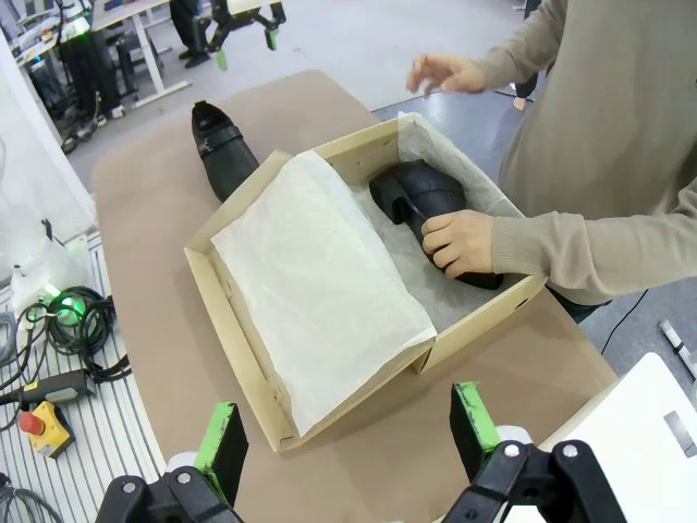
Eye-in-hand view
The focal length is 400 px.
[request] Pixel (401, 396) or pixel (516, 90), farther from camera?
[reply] pixel (516, 90)
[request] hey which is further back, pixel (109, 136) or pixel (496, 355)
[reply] pixel (109, 136)
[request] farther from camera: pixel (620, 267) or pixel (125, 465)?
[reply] pixel (125, 465)
